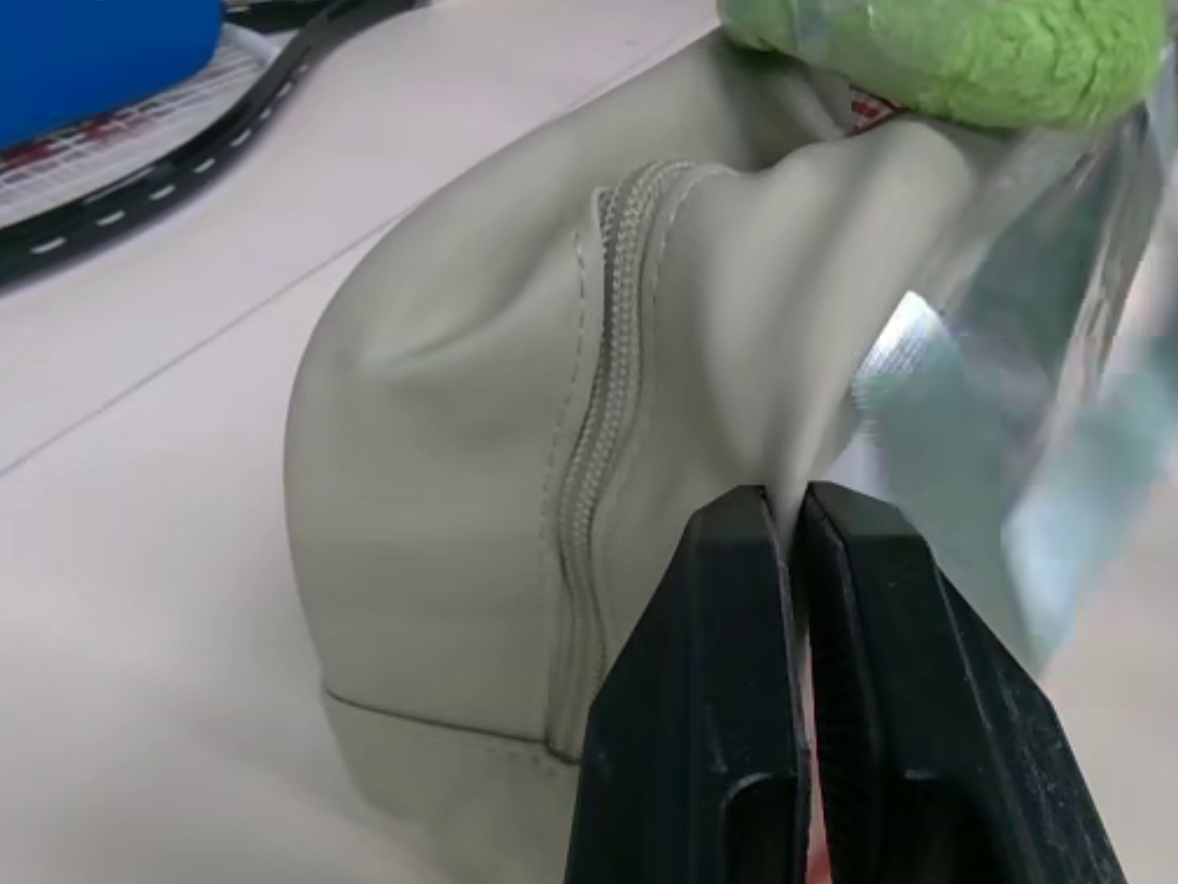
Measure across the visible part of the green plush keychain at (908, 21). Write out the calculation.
Real span ≈ 6.7 cm
Opposite edges: (718, 6), (1165, 43)
Span in the image = sqrt((1165 - 718)^2 + (43 - 6)^2) = 449 px
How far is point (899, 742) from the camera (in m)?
0.06
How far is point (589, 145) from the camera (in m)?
0.15
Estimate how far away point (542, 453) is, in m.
0.13
